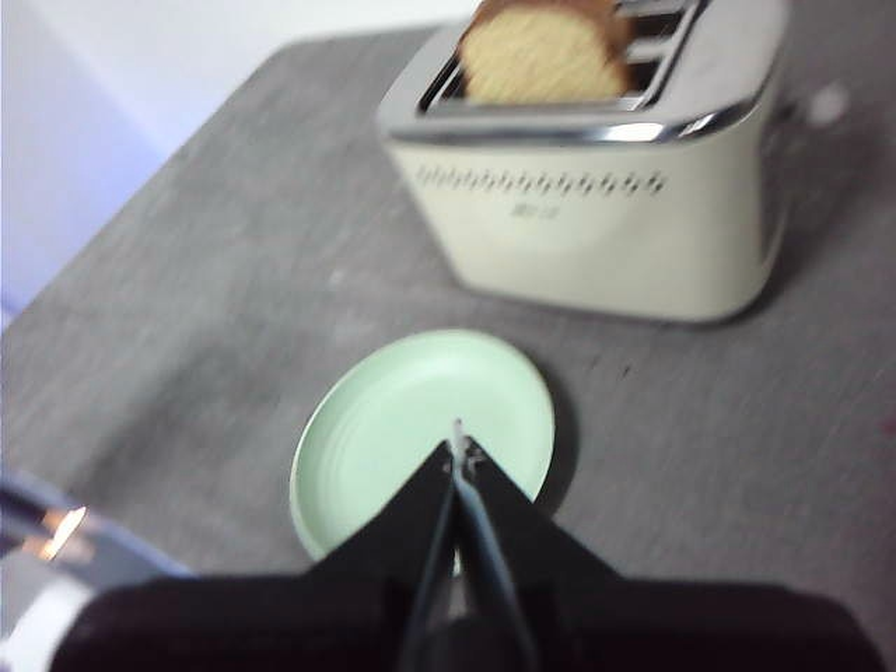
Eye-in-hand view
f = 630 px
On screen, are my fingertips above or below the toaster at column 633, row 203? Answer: In the 2D image, the fingertips are below the toaster at column 633, row 203.
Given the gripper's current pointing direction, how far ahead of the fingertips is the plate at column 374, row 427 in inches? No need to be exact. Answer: Around 12 inches forward.
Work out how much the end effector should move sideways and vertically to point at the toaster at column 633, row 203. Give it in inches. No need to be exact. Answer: Move 4 inches to the right and 0 inches up.
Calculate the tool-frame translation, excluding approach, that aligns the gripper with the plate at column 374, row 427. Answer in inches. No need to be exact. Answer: The in-plane displacement from the gripper axis to the plate at column 374, row 427 amounts to 3 inches to the left and 7 inches down.
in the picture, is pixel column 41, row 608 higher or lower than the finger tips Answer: Pixel column 41, row 608 is lower in the picture.
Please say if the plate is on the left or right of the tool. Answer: Pretty sure it's left.
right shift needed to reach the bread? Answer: yes
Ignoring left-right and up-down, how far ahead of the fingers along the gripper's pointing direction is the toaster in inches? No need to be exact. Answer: Something like 10 inches.
